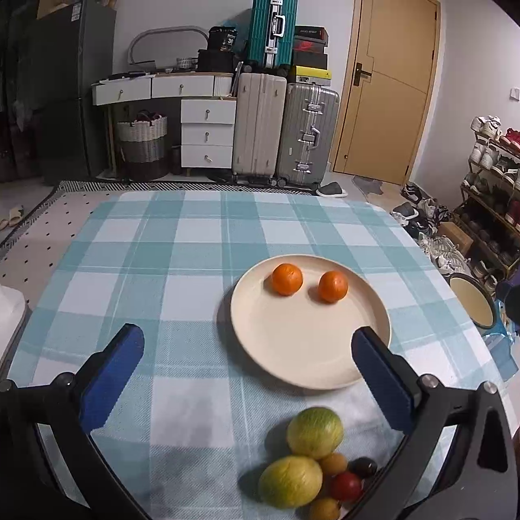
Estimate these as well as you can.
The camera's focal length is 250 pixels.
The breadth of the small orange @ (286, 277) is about 0.042 m.
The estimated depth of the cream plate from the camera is 0.292 m.
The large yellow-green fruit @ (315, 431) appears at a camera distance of 0.163 m.
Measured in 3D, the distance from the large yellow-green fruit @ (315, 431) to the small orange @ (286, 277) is 0.203 m.
